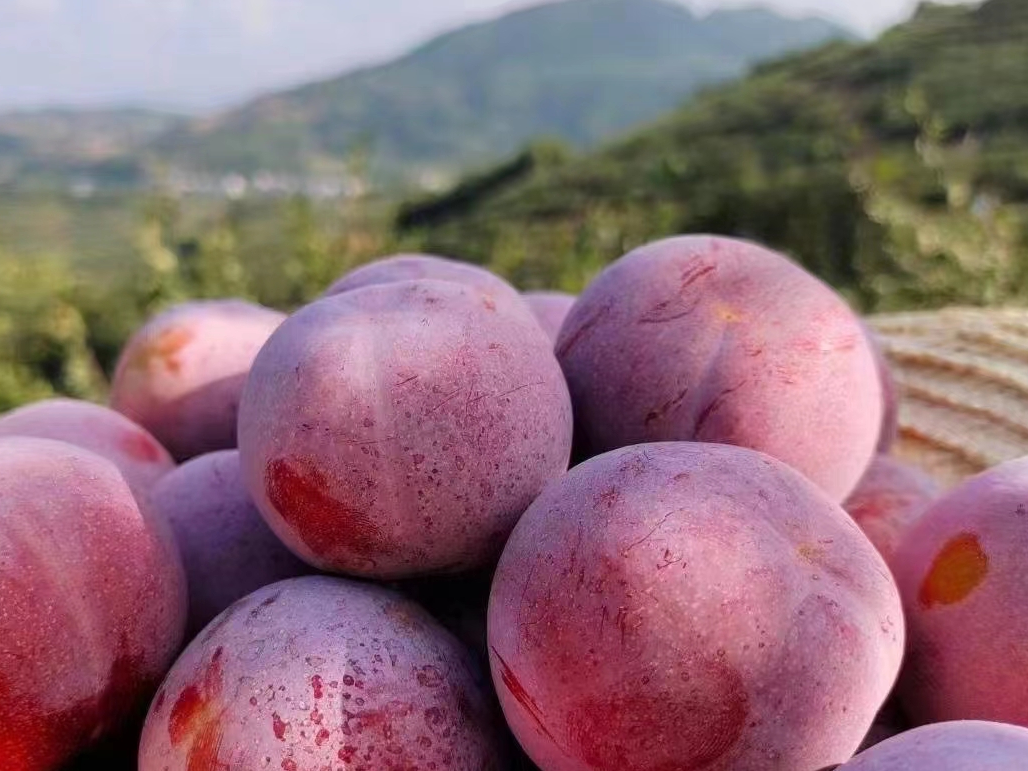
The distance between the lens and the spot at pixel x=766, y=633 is 20.6 cm.
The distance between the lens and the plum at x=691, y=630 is 20.5 cm.
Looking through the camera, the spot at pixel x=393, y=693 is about 22.0 cm away.
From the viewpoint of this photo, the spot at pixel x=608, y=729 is 20.7 cm away.
